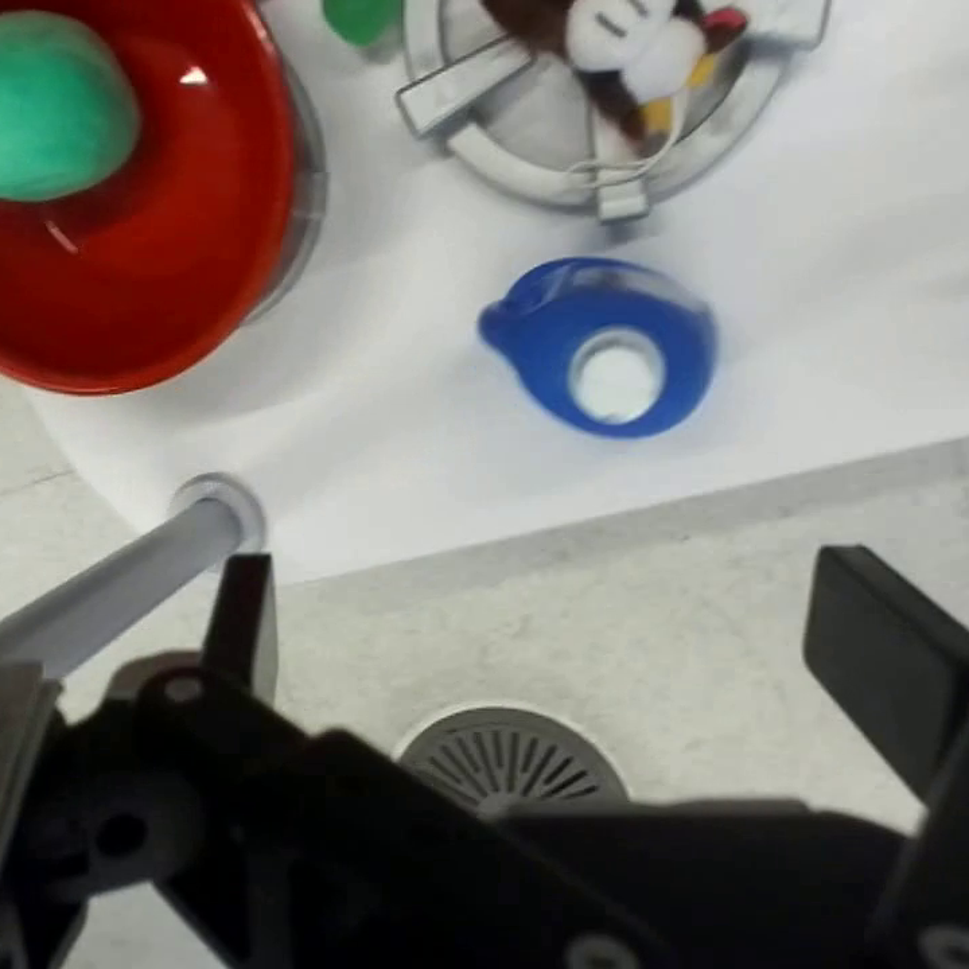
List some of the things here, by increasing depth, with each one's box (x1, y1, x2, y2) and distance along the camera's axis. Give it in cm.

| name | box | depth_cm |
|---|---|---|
| blue bottle | [479, 258, 716, 439] | 27.7 |
| gray metal ring | [405, 0, 789, 207] | 33.5 |
| gray metal ring | [242, 69, 330, 326] | 37.2 |
| gray metal ring | [171, 472, 269, 553] | 43.1 |
| round floor drain | [398, 707, 627, 816] | 95.8 |

